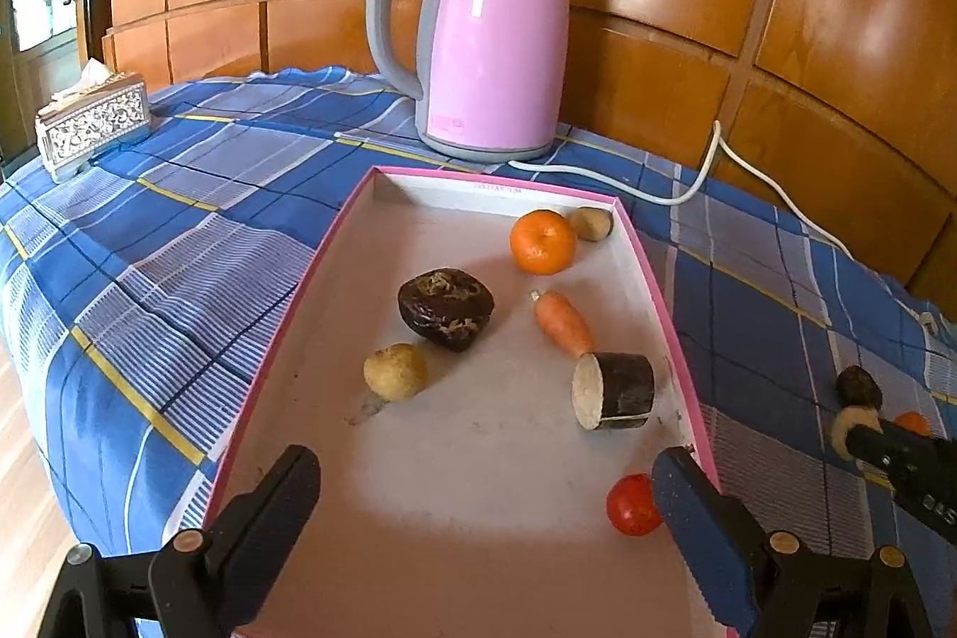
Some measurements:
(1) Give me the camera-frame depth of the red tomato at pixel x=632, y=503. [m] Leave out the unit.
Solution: 0.149
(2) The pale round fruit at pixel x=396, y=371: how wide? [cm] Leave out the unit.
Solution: 2.7
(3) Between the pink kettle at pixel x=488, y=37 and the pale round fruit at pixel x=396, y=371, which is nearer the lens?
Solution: pale round fruit
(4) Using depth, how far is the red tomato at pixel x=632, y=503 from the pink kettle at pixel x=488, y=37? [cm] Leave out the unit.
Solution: 35.7
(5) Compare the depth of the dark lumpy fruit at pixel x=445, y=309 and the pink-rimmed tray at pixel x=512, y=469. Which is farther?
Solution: dark lumpy fruit
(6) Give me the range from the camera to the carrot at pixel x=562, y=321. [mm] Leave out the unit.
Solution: 224
